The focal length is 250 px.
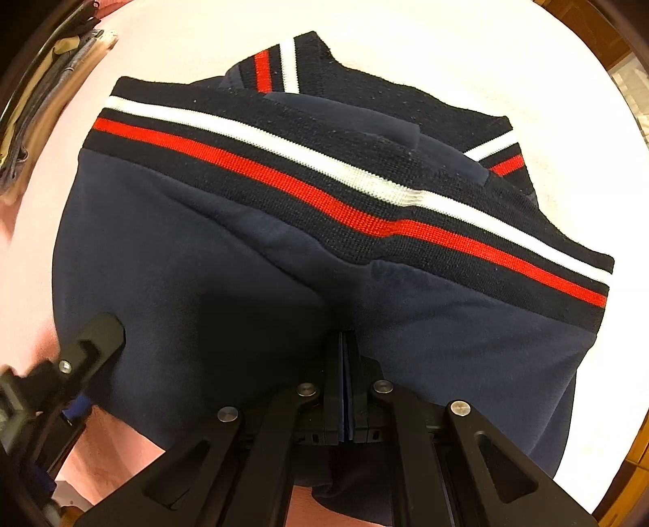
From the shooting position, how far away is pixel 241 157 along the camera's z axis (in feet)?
0.323

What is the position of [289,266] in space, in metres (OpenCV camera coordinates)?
(-0.015, -0.002, 0.106)

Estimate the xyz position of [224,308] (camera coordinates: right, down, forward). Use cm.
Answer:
(-4.3, 1.6, 10.1)

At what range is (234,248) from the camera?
105 millimetres

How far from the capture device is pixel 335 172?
98 mm

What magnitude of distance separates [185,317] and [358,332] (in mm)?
78

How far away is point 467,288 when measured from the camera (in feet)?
0.341

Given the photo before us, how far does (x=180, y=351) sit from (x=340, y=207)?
9.6 cm

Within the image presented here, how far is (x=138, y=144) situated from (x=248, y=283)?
0.360 feet

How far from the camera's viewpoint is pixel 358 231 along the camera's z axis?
0.101 meters

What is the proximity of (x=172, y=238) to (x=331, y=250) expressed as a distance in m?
0.077

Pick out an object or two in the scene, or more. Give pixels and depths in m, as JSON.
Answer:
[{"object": "navy sweatshirt", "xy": [227, 260], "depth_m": 0.104}, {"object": "striped hem", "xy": [325, 191], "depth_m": 0.099}]

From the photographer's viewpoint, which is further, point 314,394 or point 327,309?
point 327,309

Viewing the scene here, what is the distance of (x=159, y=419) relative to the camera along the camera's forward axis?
89 millimetres

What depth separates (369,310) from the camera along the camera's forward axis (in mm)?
107

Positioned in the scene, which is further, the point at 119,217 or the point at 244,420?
the point at 119,217

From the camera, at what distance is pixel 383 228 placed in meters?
0.101
